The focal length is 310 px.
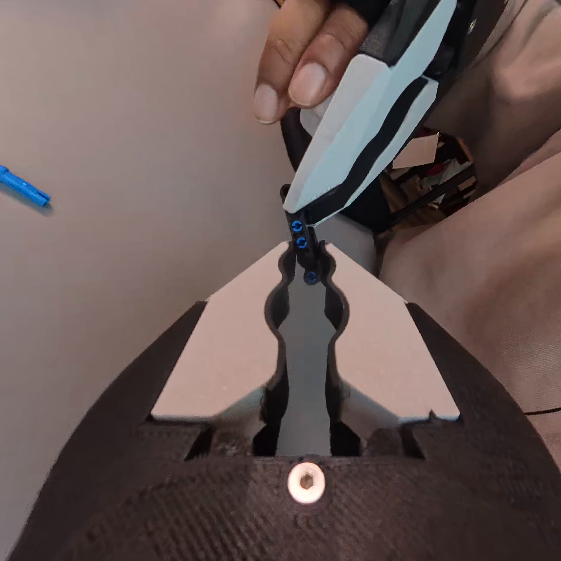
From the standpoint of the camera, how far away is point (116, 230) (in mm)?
149

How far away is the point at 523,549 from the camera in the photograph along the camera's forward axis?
4.1 cm

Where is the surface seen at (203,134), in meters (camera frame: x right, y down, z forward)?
(-0.053, -0.106, 0.223)

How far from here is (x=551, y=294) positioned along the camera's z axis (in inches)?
7.43

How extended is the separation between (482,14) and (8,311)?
222 millimetres

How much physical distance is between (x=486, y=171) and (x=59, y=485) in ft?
1.343

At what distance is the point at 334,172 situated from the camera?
0.125 metres

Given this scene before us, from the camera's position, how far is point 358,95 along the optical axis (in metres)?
0.108

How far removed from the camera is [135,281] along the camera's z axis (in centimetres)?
14.5

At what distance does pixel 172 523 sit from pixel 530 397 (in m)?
0.215

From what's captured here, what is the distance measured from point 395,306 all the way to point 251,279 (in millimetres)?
48

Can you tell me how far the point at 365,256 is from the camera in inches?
12.79

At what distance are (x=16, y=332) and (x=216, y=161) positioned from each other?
15.5 centimetres

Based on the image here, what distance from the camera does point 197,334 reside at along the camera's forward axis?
8.7 centimetres

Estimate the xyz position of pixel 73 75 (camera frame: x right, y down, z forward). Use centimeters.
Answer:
(-10.7, -10.9, 16.9)

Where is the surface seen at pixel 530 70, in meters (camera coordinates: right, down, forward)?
(0.229, -0.193, 0.253)

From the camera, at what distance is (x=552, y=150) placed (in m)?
0.254
